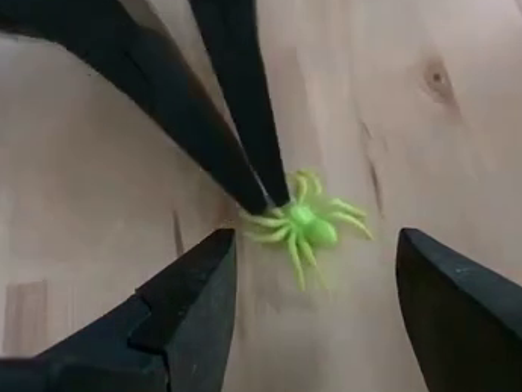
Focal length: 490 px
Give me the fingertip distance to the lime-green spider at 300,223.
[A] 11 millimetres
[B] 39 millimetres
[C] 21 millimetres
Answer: [C] 21 millimetres
